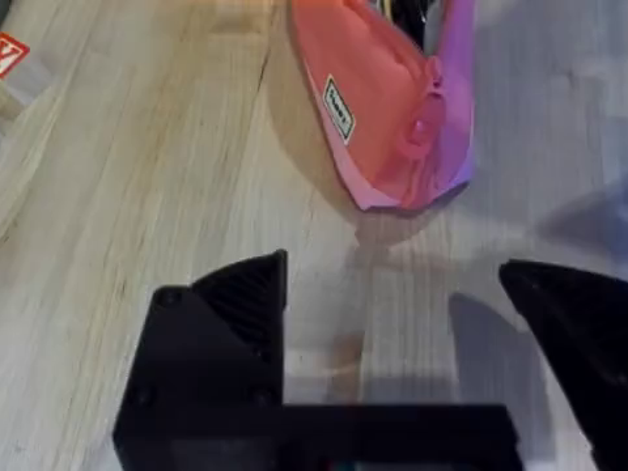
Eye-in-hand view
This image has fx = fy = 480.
How far into the scene is point (59, 361), counting from the camera? A rough figure will do. Don't use digits.
=> twenty-six centimetres
Find the real distance, not the image one, between point (59, 361) and point (207, 134). A rough figure will do. Don't use digits.
=> seventeen centimetres
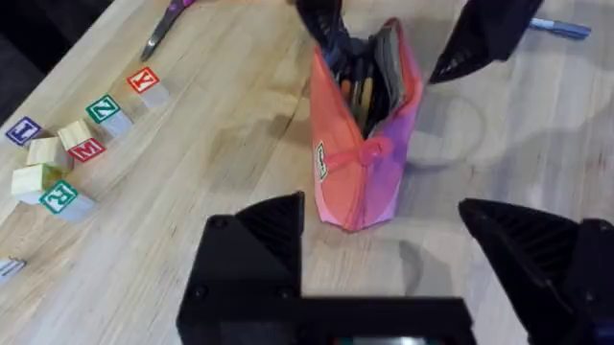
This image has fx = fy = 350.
How far into the scene is point (193, 101), counting from the camera? A rough figure will do. Don't use digits.
=> forty-three centimetres
Find the real distance, not the image one, between point (177, 38) and point (142, 34). A rough figure will do. Don't use digits.
=> five centimetres
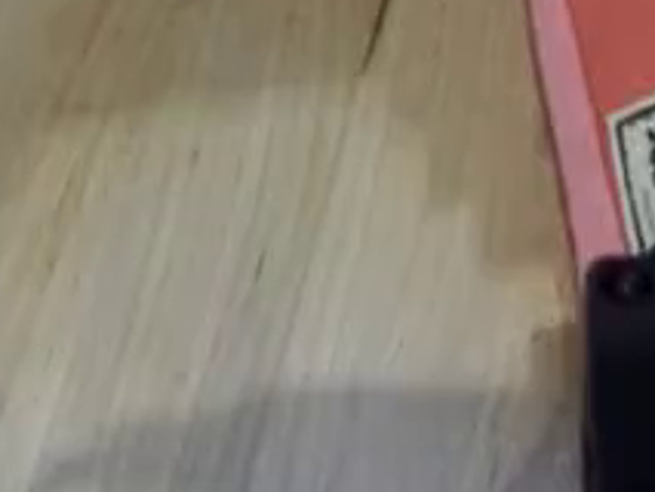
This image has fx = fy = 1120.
How far into the scene is point (38, 72), counting from the camera? A rough figure will do. Don't use digits.
=> twenty-nine centimetres
Find the real distance, not the image one, between point (321, 447) and point (505, 370). A rough figure will do. Don't use digits.
=> four centimetres
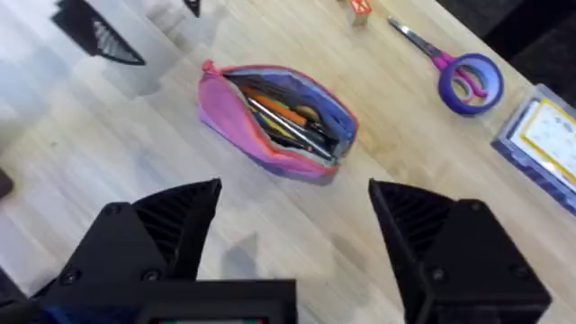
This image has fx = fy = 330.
How far into the scene is point (535, 65), counting from the camera? A rough figure will do. Don't use digits.
=> one hundred sixty-nine centimetres
Find the real distance, not the image one, between point (52, 62) and point (91, 111). A rough figure will do. Don't use digits.
=> ten centimetres
